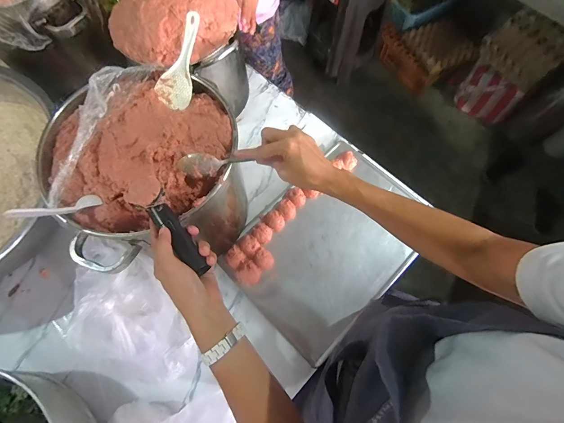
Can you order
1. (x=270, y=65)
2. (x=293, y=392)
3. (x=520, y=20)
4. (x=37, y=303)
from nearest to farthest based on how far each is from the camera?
(x=293, y=392) → (x=37, y=303) → (x=270, y=65) → (x=520, y=20)

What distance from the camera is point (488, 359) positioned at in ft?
0.802

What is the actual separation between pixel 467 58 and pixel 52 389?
7.218ft

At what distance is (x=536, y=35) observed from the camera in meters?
1.305

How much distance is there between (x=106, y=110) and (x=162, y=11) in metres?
0.246

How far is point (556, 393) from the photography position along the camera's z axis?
19.5 centimetres

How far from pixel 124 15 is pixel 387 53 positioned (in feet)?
4.991

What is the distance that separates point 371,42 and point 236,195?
1.585 metres

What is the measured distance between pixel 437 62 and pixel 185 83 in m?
1.662

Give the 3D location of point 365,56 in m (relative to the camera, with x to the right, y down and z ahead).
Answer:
(0.456, -0.845, 1.624)

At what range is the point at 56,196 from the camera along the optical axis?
427 mm

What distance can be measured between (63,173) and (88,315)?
9.50 inches

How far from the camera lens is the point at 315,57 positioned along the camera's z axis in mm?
1758

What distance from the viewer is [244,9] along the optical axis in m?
0.706

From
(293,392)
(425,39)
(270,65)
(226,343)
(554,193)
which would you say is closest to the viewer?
(226,343)

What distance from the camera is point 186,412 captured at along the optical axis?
1.609ft

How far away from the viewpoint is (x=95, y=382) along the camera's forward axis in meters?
0.624

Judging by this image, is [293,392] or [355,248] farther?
[355,248]

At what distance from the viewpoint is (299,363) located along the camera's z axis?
62.3cm

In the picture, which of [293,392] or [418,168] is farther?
[418,168]

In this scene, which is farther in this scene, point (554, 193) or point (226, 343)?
point (554, 193)

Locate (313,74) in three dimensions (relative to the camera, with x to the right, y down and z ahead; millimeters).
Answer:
(187, -817, 1789)

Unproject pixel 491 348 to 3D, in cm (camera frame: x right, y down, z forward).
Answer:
(17.4, 11.3, 24.8)
